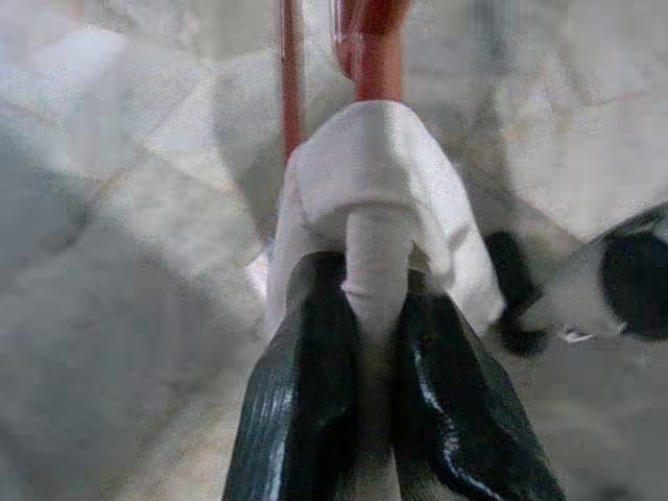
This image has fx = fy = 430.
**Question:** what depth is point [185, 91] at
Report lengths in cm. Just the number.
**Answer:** 67.0

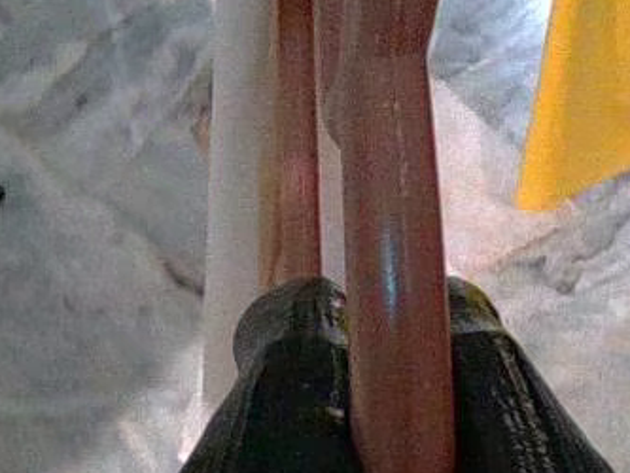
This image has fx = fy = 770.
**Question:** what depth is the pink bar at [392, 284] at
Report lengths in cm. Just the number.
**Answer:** 6.5

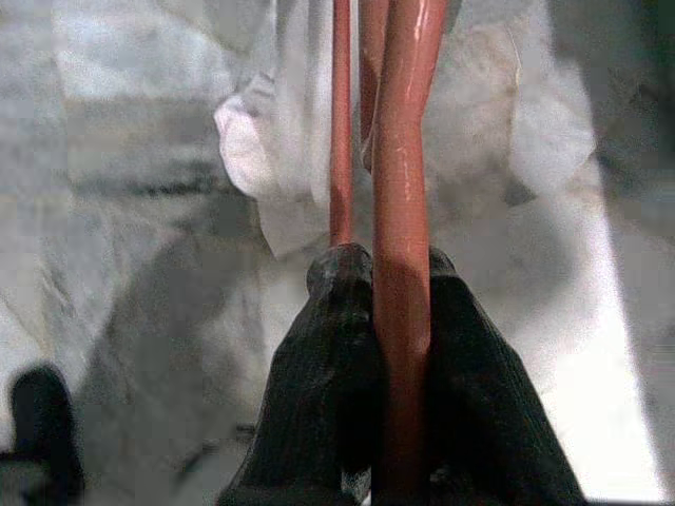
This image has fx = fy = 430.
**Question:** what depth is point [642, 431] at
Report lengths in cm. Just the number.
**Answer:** 65.2

